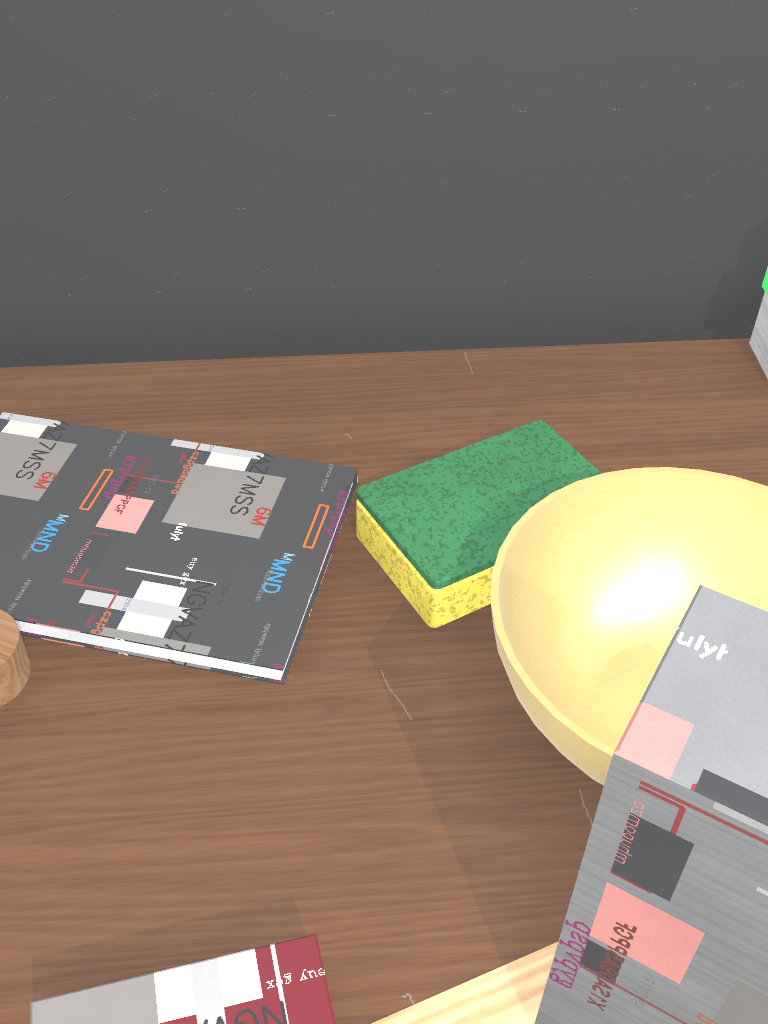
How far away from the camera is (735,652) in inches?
10.08

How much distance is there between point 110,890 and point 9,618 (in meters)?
0.127

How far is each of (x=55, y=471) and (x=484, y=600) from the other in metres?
0.227

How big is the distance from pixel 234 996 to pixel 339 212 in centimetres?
41.8

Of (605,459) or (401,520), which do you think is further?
(605,459)

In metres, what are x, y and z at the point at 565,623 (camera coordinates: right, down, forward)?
(0.079, 0.049, 0.456)

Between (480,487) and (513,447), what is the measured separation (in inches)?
1.38

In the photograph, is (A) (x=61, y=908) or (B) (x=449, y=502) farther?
(B) (x=449, y=502)

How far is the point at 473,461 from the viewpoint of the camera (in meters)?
0.507

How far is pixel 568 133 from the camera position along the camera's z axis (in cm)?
57.3

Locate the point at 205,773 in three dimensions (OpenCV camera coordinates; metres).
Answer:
(-0.071, 0.104, 0.414)

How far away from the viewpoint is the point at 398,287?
628mm

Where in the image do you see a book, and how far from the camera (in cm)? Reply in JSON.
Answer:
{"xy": [164, 544], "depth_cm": 49.2}

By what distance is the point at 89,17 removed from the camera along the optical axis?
20.06 inches

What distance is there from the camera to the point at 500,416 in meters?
0.586

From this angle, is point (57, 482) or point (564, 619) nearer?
point (564, 619)

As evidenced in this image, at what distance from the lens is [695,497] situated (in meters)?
0.461

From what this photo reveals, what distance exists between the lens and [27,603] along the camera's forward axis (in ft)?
1.522
